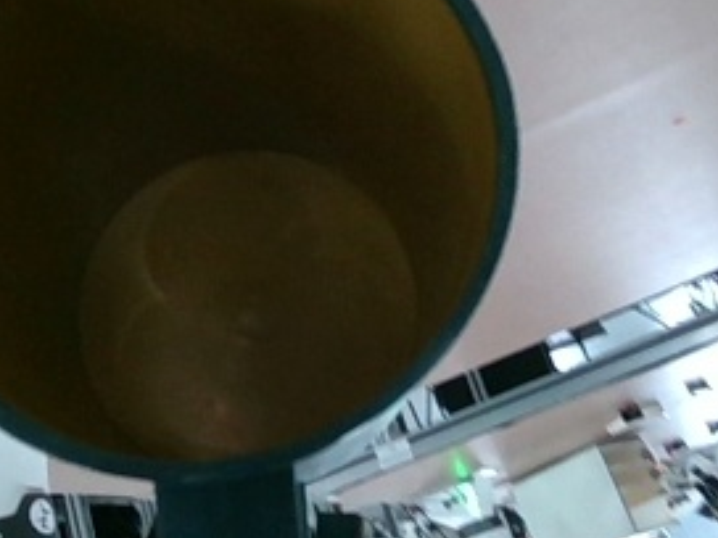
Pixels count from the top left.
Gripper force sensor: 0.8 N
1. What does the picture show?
A close view into an empty mug-like container with a dark rim and brownish-yellow inside, with a pale surface and a cluttered room behind it.
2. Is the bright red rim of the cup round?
It's round, but dark teal, not red.
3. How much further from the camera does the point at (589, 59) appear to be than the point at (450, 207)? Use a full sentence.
Subtracting the depth of the point at (450, 207) from that of the point at (589, 59) gives 0.620 m.
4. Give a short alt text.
Looking into an empty dark-rimmed cup
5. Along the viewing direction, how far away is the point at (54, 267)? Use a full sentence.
The point at (54, 267) is at a depth of 0.176 m.
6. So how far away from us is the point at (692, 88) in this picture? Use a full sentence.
The range from the camera to the point at (692, 88) is 0.891 m.
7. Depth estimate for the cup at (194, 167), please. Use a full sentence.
Seen from the camera, the cup at (194, 167) lies at a depth of 0.197 m.
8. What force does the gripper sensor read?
0.8 N
